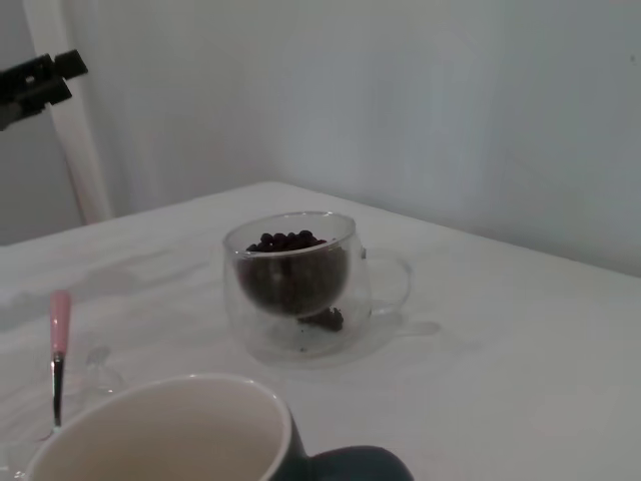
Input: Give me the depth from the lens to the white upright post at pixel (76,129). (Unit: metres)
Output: about 1.29 metres
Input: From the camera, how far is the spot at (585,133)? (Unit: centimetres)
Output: about 44 centimetres
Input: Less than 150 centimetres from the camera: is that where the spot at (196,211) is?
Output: yes
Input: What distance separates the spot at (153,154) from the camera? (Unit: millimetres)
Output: about 1072 millimetres
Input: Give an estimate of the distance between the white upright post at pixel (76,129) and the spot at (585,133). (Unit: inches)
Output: about 44 inches
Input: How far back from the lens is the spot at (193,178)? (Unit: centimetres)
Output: about 98 centimetres
